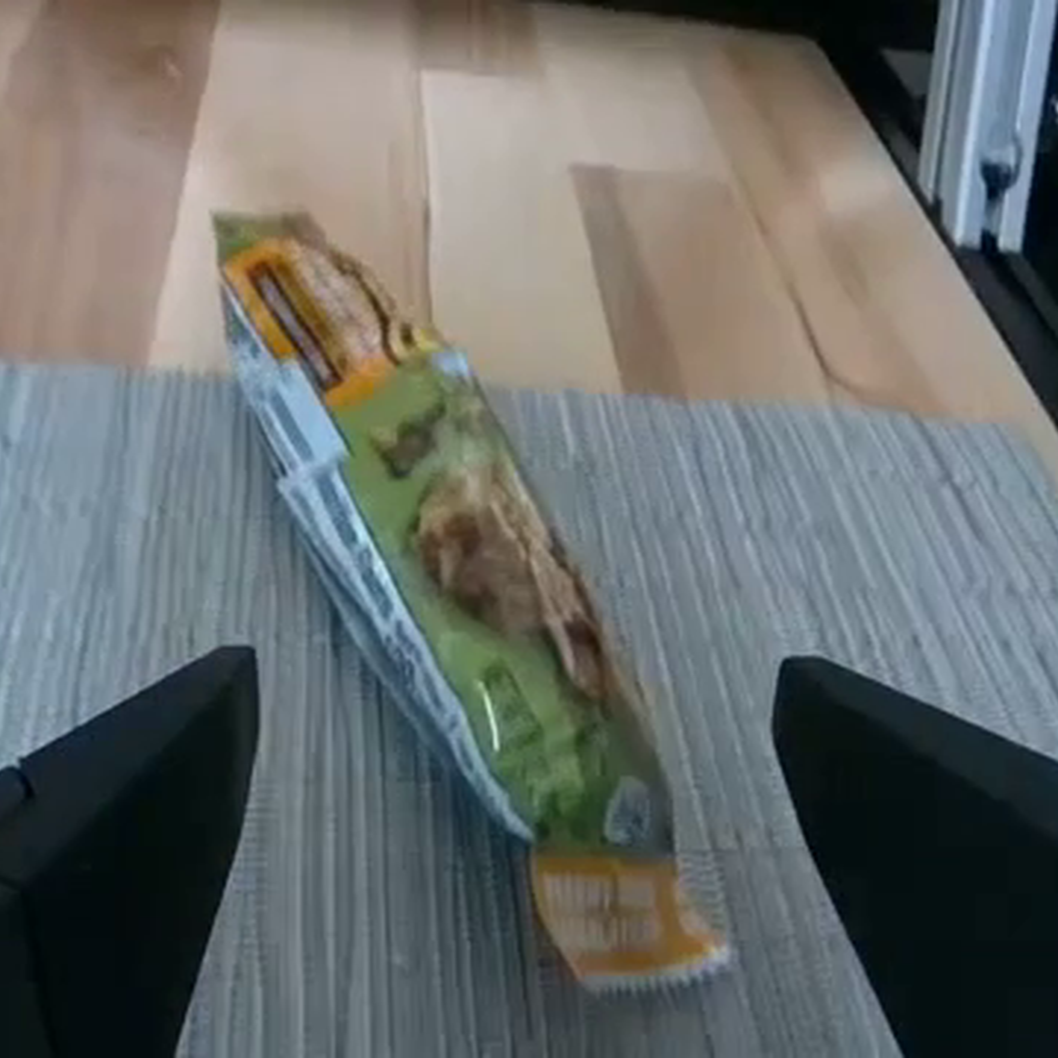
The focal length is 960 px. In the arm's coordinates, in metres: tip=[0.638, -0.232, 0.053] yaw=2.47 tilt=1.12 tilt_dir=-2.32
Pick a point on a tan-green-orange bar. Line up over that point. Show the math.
Tan-green-orange bar: at (448, 589)
Going straight down, the gripper lands at: (539, 703)
Error right in the image: about -0.011 m
Error up in the image: about 0.013 m
Image right, in the arm's axes = (cos(yaw), sin(yaw)) = (cos(2.47), sin(2.47)) = (-0.783, 0.622)
Image up, in the arm's axes = (-sin(yaw), cos(yaw)) = (-0.622, -0.783)
Move = error right * image right + error up * image up = -0.011 * (-0.783, 0.622) + 0.013 * (-0.622, -0.783) = (0.001, -0.017) m
New position = tip + move = (0.638, -0.232) + (0.001, -0.017) = (0.639, -0.249) m
Length of the move = sqrt(0.001^2 + (-0.017)^2) = 0.017 m
Lined up before the move (within 0.02 m)? 0.017 < 0.02, so yes
